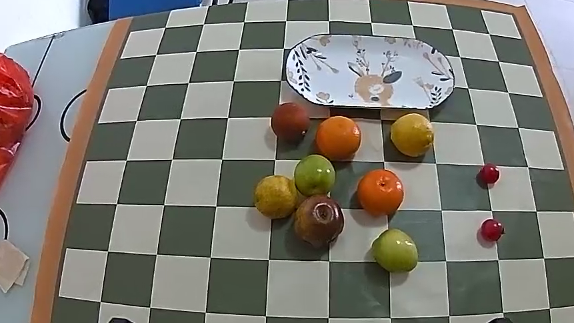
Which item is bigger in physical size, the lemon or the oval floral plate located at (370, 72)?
The oval floral plate
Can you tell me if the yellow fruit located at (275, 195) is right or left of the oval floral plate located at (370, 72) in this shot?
Left
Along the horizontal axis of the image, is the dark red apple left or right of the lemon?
Left
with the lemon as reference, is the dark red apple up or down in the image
Down
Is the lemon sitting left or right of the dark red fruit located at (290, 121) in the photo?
Right
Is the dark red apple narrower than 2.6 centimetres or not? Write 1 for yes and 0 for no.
0
